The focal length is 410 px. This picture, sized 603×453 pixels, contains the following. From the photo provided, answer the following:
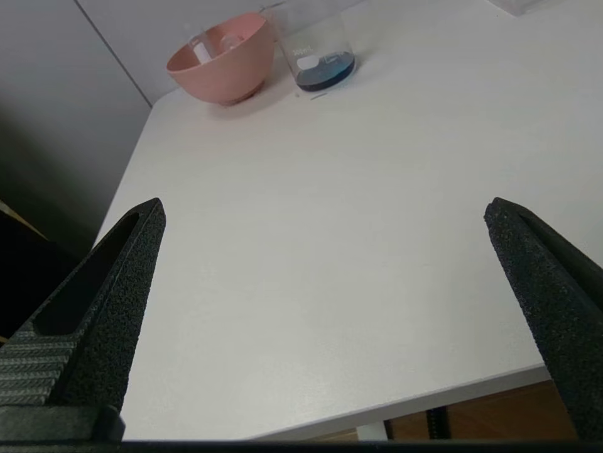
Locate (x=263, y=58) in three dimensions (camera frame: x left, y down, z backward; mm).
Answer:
(47, -207, -496)

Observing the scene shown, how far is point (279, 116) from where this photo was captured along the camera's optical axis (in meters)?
0.463

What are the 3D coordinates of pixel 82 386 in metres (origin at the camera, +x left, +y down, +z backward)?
(0.040, 0.029, -0.073)

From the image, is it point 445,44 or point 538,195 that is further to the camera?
point 445,44

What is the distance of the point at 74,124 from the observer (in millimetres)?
717

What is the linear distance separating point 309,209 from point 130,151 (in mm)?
567

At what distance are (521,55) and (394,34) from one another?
0.170 m

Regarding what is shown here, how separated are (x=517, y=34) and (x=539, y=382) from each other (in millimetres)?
329

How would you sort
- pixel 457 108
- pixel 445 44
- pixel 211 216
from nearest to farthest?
pixel 457 108 → pixel 211 216 → pixel 445 44

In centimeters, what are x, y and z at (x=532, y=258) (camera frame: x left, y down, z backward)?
(-5.6, 0.8, -9.9)

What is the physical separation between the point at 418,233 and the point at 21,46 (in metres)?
0.679

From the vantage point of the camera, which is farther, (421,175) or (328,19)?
(328,19)

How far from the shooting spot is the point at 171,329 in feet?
1.002

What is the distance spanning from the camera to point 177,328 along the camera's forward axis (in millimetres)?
303

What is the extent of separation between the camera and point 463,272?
9.48 inches

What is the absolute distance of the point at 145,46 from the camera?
2.097 feet

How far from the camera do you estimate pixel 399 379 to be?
0.701ft

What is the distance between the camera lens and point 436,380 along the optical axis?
8.09 inches

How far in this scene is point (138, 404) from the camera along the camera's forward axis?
0.270 meters

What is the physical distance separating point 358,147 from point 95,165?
62.1 cm

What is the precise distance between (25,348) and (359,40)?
0.527 metres

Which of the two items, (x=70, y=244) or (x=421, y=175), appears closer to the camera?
(x=421, y=175)

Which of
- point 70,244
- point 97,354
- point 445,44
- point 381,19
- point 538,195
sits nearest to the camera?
point 97,354
